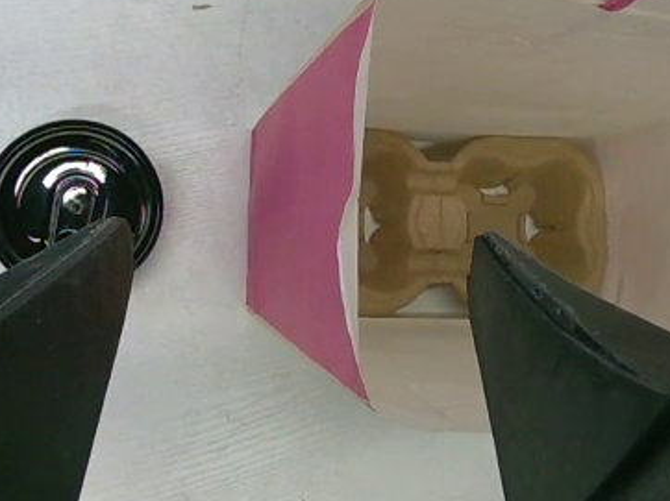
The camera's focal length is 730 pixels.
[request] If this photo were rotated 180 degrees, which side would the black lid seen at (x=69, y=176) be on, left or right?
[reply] right
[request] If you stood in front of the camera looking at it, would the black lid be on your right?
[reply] yes
